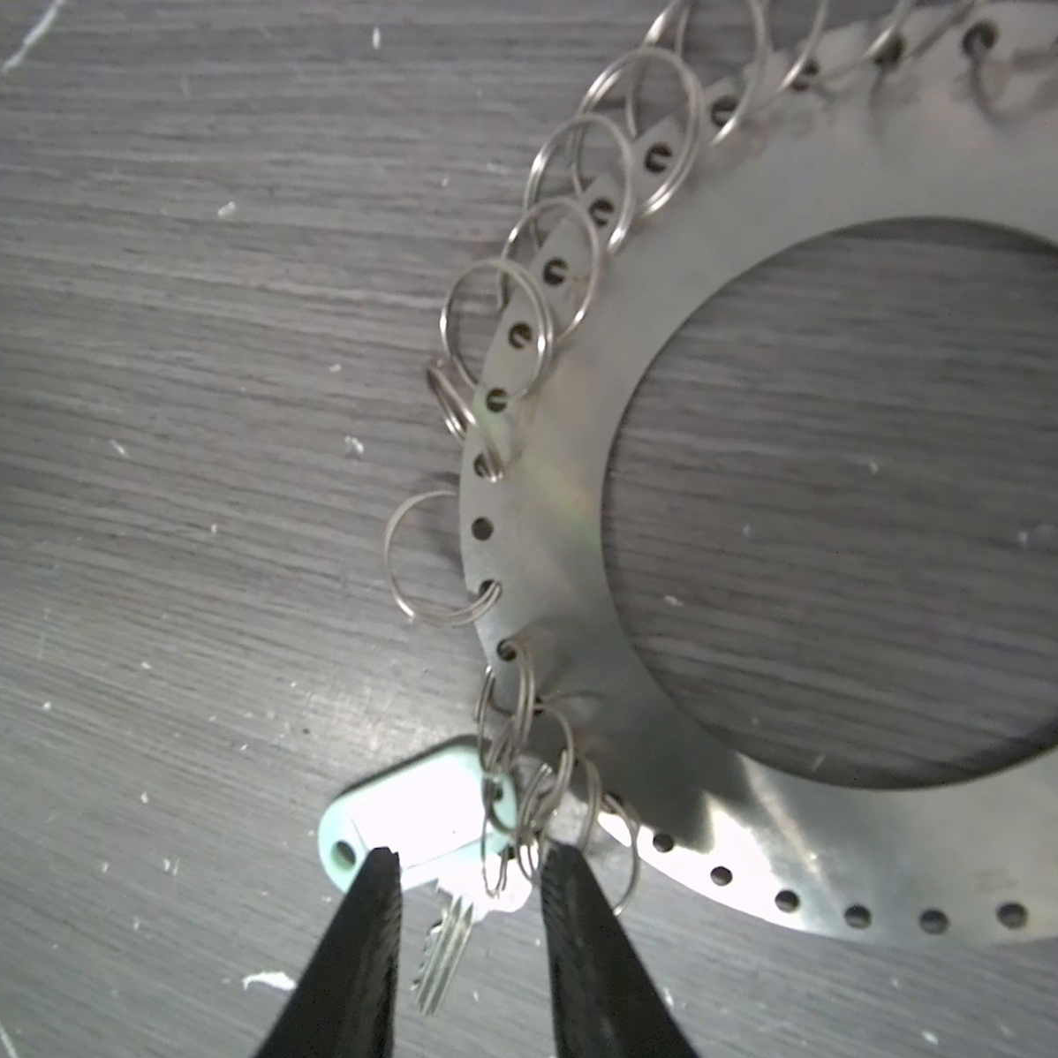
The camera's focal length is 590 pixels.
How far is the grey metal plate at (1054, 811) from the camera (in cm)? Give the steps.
True span ≈ 13.7 cm
Edge pixels: (911, 60), (911, 943)
Apparent span = 943 - 60 = 883 px
Distance from the camera = focal length * true span / apparent span = 590 * 13.7 / 883 = 9.2 cm
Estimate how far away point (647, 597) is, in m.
0.111
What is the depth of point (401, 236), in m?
0.115
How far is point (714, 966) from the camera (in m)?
0.117
